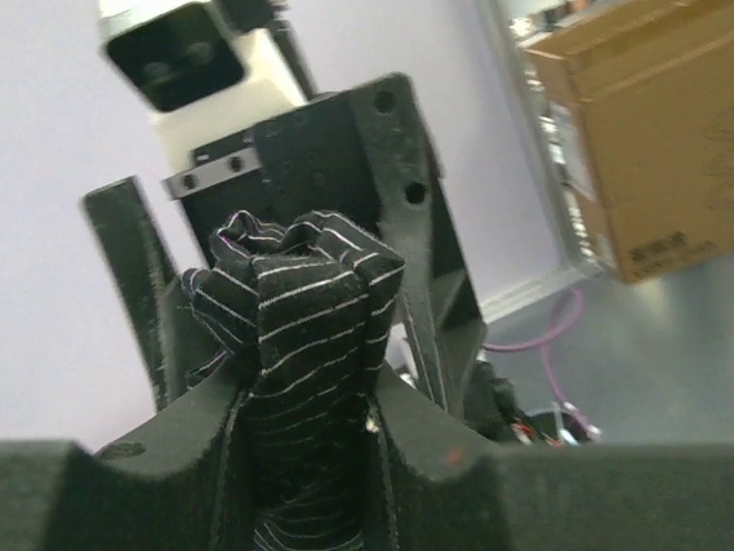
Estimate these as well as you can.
> How much larger is the depth of the spot at [400, 44] than that of the spot at [329, 438]? Report lengths in metres. Just the number.
0.646
> Distance, the spot at [146, 320] to the spot at [107, 355]? Report lengths in metres. Just the number.
0.705
> Now find how far the spot at [337, 186] is from the spot at [566, 316]. Report lengths in metres. Just the number.
0.656
> What's the length of the vector from the spot at [400, 44] to the spot at [365, 78]? Report lengths in metres. Just the number.
0.061
> From this vantage point, how far off is the spot at [337, 186]? Report lengths in metres. Just the number.
0.208
> Does the camera see the spot at [146, 320] from a shorter distance than the spot at [107, 355]? Write 1 for yes and 0 for no.
1
